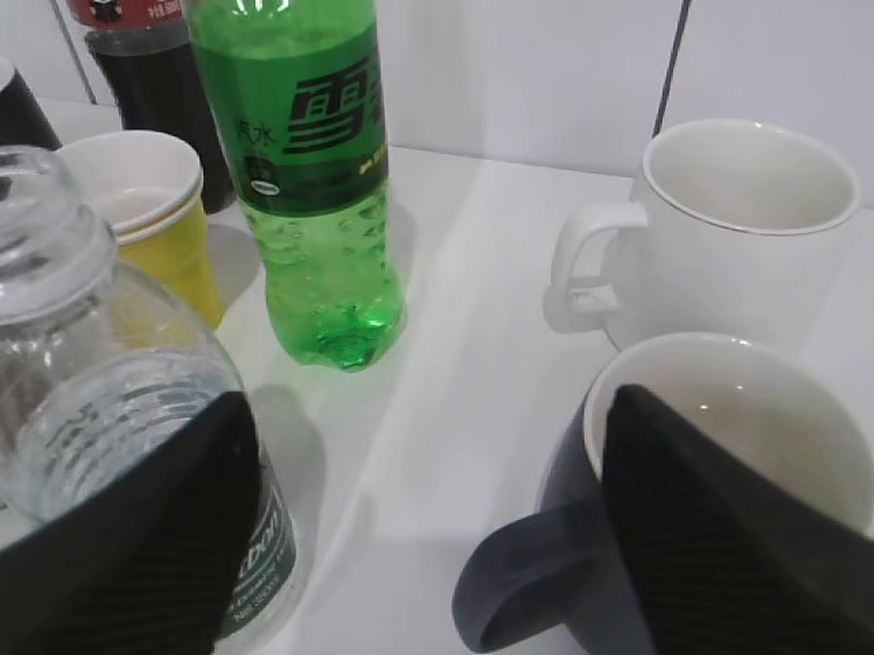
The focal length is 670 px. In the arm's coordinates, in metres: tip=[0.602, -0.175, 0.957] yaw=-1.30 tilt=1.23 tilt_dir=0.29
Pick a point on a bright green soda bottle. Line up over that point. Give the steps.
Bright green soda bottle: at (290, 67)
Spot straight below the gripper: (455, 630)
Gap right in the image ~ -0.038 m
Gap up in the image ~ 0.123 m
Image right, in the arm's axes = (cos(yaw), sin(yaw)) = (cos(-1.30), sin(-1.30)) = (0.267, -0.964)
Image up, in the arm's axes = (-sin(yaw), cos(yaw)) = (0.964, 0.267)
Move = gap right * image right + gap up * image up = -0.038 * (0.267, -0.964) + 0.123 * (0.964, 0.267) = (0.108, 0.069) m
Target = tip + move = (0.602, -0.175) + (0.108, 0.069) = (0.710, -0.106) m
Length of the move = sqrt(0.108**2 + 0.069**2) = 0.128 m
Already lined up (within 0.02 m)? 0.128 >= 0.02, so no
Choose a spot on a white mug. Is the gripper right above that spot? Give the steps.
White mug: at (729, 242)
Spot straight below the gripper: (455, 630)
Gap right in the image ~ 0.104 m
Gap up in the image ~ 0.114 m
Image right, in the arm's axes = (cos(yaw), sin(yaw)) = (cos(-1.30), sin(-1.30)) = (0.267, -0.964)
Image up, in the arm's axes = (-sin(yaw), cos(yaw)) = (0.964, 0.267)
Move = gap right * image right + gap up * image up = 0.104 * (0.267, -0.964) + 0.114 * (0.964, 0.267) = (0.138, -0.070) m
Target = tip + move = (0.602, -0.175) + (0.138, -0.070) = (0.740, -0.245) m
Length of the move = sqrt(0.138**2 + (-0.070)**2) = 0.155 m
Lined up (within 0.02 m)? 0.155 >= 0.02, so no
